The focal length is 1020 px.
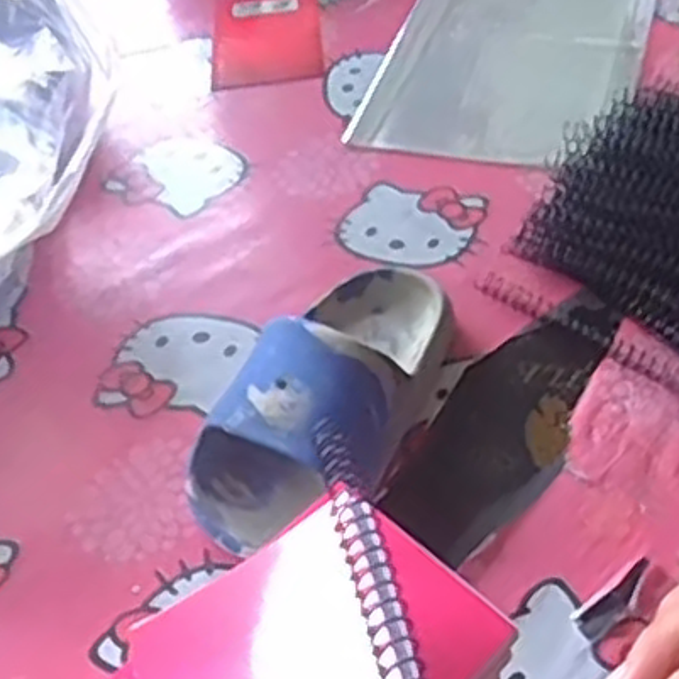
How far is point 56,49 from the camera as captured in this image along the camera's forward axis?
0.59m

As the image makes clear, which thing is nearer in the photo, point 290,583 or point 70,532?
point 290,583

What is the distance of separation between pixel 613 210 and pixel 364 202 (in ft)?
0.51

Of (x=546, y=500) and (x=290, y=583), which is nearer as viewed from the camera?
(x=290, y=583)

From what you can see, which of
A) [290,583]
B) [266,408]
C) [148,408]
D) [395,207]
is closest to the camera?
[290,583]

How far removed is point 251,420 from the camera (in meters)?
0.45

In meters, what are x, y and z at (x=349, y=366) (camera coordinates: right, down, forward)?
(0.005, 0.012, 0.452)

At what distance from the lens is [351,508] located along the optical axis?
0.993ft

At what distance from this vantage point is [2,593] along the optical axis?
462 millimetres

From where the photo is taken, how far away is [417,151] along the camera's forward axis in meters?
0.66

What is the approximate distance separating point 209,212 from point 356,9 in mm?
249

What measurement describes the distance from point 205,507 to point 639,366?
0.22 metres

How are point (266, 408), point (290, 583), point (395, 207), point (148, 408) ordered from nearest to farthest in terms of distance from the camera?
point (290, 583)
point (266, 408)
point (148, 408)
point (395, 207)

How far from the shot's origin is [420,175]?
2.087 ft

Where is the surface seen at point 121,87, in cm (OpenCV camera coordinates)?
(-15.7, -18.4, 75.7)

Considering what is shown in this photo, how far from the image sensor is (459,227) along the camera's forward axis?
0.59 metres

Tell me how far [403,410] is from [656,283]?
15.4cm

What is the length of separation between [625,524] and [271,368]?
0.17 metres

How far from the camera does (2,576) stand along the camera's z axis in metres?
0.47

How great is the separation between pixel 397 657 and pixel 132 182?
0.46 metres

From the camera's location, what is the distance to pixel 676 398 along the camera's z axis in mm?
483

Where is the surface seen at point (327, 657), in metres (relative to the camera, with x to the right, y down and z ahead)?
(-0.003, 0.088, 0.285)
